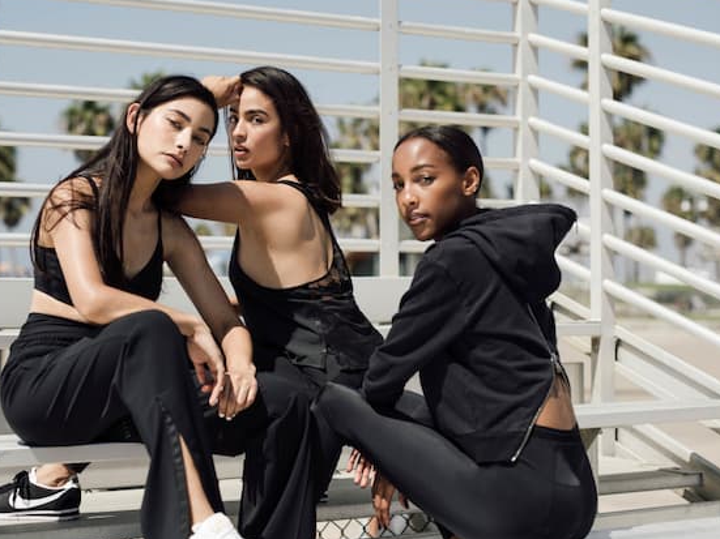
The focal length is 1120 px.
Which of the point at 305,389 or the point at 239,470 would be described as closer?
the point at 305,389

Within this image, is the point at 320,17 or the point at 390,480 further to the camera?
the point at 320,17

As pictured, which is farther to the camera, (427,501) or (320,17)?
(320,17)

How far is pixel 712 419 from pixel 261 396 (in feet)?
7.12

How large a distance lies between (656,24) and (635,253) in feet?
3.13

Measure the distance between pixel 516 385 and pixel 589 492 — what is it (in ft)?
1.09

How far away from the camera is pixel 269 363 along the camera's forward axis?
3156mm

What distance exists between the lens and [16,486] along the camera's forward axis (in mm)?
3199

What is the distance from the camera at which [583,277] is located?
5.10 metres

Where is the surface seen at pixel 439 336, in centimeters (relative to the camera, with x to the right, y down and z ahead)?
(18, 15, 252)

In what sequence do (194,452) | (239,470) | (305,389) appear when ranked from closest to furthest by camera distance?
(194,452)
(305,389)
(239,470)

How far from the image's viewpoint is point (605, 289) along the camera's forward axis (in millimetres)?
4951

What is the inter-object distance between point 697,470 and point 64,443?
2666 millimetres

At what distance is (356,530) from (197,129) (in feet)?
12.0

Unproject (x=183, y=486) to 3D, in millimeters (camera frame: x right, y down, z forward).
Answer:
(-383, 472, 2408)

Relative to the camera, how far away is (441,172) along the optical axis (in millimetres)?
2662

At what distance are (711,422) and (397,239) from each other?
1583mm

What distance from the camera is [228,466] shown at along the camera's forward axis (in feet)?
13.2

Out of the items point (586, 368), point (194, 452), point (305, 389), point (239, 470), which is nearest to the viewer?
point (194, 452)

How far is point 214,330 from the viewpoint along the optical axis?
3113 millimetres

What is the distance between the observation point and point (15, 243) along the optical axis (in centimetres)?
420

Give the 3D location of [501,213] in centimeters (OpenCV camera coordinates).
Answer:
(33, -13, 262)

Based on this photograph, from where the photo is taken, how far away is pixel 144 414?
8.07ft
